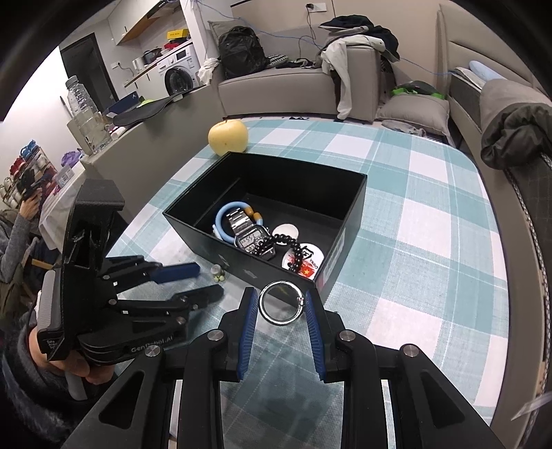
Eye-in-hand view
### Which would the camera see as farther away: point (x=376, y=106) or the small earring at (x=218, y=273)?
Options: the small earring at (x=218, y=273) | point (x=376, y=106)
point (x=376, y=106)

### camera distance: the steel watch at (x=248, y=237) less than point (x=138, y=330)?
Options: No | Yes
No

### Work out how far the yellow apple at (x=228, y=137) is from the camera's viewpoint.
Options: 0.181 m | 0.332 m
0.332 m

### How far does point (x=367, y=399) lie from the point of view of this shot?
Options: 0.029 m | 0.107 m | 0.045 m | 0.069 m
0.045 m

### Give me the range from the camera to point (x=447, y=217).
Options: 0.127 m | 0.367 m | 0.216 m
0.216 m

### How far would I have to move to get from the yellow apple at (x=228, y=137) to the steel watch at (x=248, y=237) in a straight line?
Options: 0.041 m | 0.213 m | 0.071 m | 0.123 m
0.213 m

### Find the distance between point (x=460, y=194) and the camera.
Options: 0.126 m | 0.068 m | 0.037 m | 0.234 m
0.234 m

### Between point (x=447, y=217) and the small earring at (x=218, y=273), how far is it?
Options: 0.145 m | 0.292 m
0.292 m

